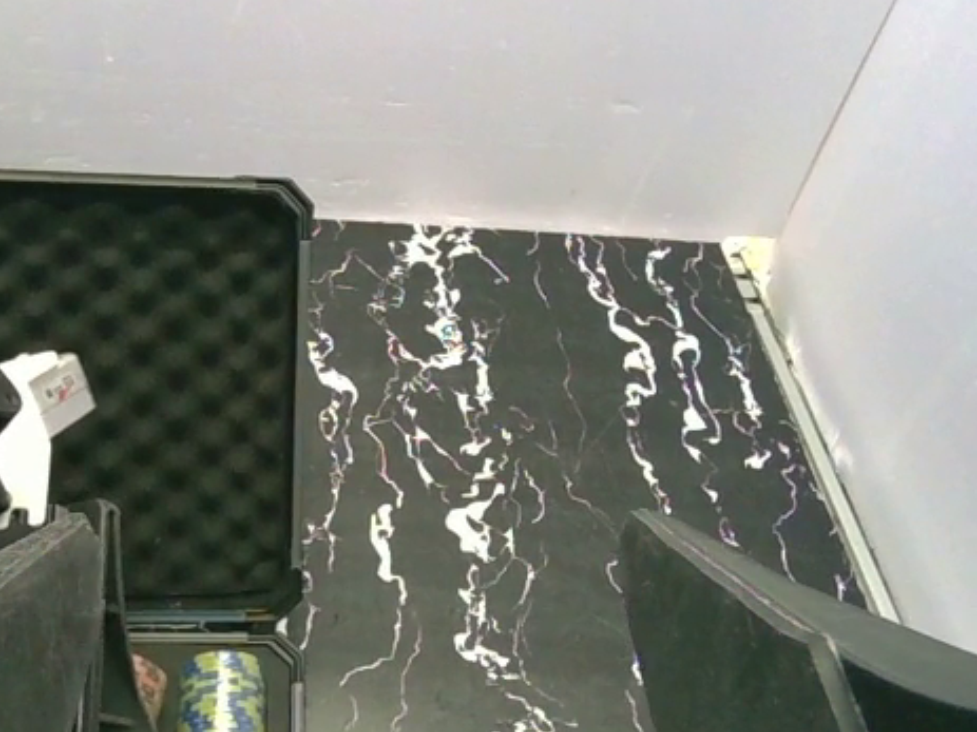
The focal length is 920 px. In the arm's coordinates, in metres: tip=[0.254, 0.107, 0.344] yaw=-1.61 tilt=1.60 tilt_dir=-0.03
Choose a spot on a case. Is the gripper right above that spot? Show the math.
Case: at (131, 271)
Spot straight below the gripper: below the image
Error right in the image ≈ -0.098 m
Error up in the image ≈ 0.252 m
Image right, in the arm's axes = (cos(yaw), sin(yaw)) = (cos(-1.61), sin(-1.61)) = (-0.039, -0.999)
Image up, in the arm's axes = (-sin(yaw), cos(yaw)) = (0.999, -0.039)
Move = error right · image right + error up · image up = -0.098 · (-0.039, -0.999) + 0.252 · (0.999, -0.039) = (0.256, 0.088) m
Target = tip + move = (0.254, 0.107) + (0.256, 0.088) = (0.510, 0.195) m
Length of the move = √(0.256² + 0.088²) = 0.271 m
Lined up (within 0.02 m)? 0.271 ≥ 0.02, so no
